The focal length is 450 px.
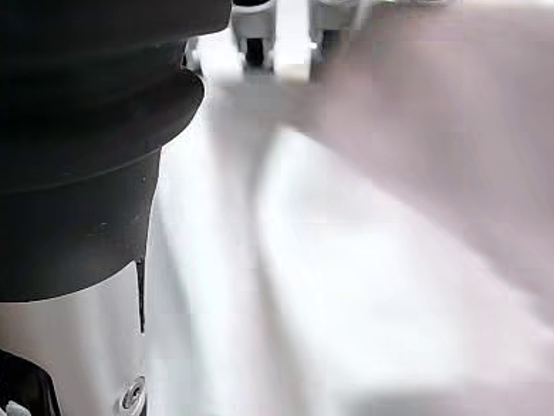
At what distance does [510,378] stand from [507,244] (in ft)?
0.118

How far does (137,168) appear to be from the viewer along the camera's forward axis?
6.2cm

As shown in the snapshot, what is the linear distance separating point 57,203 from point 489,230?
117 millimetres

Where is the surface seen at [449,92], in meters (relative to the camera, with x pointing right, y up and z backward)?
(0.055, 0.037, -0.147)

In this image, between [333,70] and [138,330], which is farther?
[333,70]

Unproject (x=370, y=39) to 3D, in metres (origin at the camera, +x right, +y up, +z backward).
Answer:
(0.030, 0.055, -0.150)

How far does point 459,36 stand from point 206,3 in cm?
11.3

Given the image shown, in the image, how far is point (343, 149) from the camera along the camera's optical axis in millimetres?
145

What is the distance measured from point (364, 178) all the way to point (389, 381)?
0.060 metres

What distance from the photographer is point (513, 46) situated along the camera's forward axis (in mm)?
144

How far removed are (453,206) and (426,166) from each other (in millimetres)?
15

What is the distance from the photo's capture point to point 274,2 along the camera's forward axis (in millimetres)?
137

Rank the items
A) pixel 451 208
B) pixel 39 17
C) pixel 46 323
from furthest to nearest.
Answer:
pixel 451 208
pixel 46 323
pixel 39 17

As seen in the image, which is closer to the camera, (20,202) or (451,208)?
(20,202)

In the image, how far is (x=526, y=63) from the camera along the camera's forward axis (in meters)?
0.145

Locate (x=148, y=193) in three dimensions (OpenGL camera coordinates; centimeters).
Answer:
(-1.9, 0.2, -6.8)

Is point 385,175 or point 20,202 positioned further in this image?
point 385,175

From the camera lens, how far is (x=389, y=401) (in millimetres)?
113

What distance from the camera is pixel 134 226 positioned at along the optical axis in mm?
68

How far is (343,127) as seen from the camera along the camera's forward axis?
0.147 metres

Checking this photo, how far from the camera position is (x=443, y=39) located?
0.145m

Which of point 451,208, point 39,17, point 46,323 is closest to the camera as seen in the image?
point 39,17

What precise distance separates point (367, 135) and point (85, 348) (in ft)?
0.348
